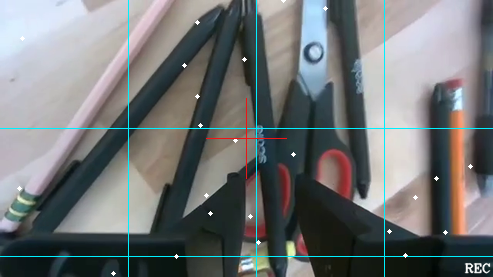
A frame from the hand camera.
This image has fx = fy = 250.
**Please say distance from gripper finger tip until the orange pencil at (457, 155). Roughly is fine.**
The gap is 13 cm.

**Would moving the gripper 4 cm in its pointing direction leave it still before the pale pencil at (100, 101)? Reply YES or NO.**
NO

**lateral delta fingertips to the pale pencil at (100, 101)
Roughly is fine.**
Roughly 8 cm left for the pale pencil at (100, 101).

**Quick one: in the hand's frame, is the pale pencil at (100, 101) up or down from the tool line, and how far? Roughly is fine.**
Should be 3 cm up.

